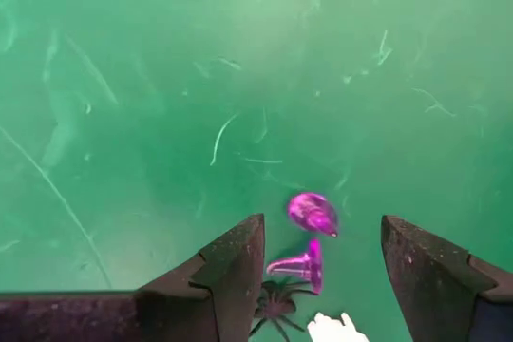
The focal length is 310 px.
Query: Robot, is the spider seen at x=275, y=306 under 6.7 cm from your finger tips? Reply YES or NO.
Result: YES.
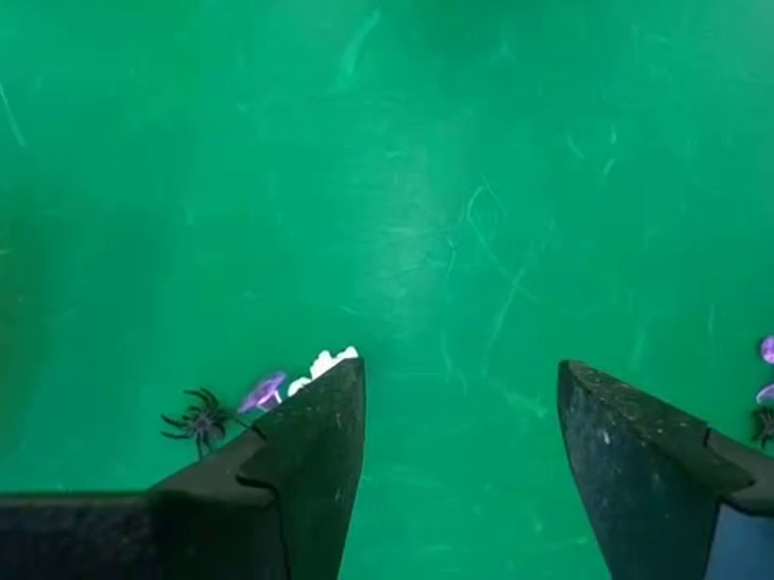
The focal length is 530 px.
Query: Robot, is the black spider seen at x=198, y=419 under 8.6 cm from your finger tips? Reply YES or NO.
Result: NO.
